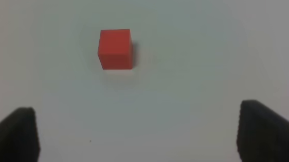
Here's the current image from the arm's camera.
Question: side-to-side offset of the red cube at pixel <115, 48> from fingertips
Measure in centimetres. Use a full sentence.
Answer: The lateral move that lines the hand up with the red cube at pixel <115, 48> is 1.3 cm left.

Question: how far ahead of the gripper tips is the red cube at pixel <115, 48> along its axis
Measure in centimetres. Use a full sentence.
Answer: Counting only the direction the gripper points, the red cube at pixel <115, 48> is ahead of the jaw tips by 26.2 cm.

